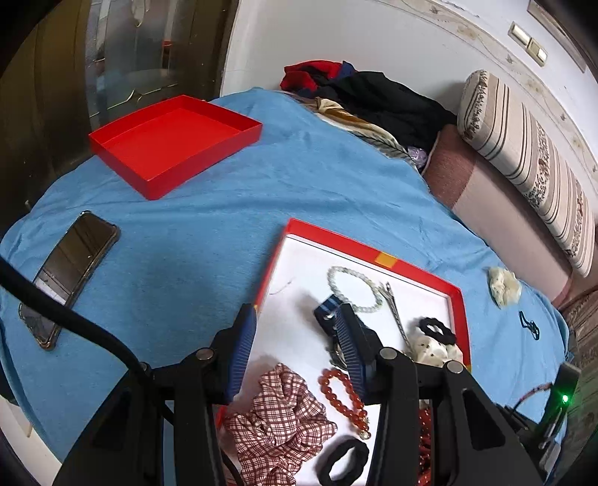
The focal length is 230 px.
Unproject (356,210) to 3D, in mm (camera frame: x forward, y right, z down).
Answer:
(322, 86, -57)

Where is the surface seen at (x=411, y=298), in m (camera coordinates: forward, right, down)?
(0.256, 0.142, 0.061)

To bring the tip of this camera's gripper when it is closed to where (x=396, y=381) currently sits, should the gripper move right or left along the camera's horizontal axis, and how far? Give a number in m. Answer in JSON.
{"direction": "right", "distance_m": 0.032}

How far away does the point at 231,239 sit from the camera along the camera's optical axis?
0.23 metres

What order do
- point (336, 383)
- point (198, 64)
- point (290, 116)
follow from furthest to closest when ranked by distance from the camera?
point (198, 64) > point (290, 116) > point (336, 383)

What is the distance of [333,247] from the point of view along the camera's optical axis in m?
0.26

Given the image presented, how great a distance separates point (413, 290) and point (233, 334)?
25.0 centimetres

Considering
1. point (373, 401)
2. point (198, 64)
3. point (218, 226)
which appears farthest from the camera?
point (198, 64)

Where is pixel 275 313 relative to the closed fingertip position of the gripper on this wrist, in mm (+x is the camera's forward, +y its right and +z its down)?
(69, -19, 22)

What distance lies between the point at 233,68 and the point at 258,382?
105.9cm

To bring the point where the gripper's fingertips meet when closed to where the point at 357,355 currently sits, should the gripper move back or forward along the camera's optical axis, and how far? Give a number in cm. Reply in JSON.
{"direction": "back", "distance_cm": 5.3}

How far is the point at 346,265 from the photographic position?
0.840 feet

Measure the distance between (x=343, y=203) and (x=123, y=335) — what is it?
30.6 cm

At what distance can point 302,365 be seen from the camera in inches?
6.96

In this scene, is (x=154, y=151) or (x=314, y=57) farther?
(x=314, y=57)

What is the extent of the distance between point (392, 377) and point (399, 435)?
2.4 centimetres

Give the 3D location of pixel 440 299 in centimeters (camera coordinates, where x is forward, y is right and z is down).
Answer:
(27.5, 20.4, 7.0)

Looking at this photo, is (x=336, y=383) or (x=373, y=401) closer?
(x=373, y=401)

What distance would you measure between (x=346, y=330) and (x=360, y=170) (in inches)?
14.63

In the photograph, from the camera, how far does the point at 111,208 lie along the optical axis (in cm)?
21.0

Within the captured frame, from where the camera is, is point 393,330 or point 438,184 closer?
point 393,330

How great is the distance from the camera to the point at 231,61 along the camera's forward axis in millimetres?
679

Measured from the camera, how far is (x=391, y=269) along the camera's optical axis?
27.0 cm

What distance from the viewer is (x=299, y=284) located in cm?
22.5

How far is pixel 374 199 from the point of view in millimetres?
359

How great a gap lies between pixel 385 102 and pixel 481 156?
0.959 feet

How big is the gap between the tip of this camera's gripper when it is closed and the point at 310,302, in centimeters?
8.8
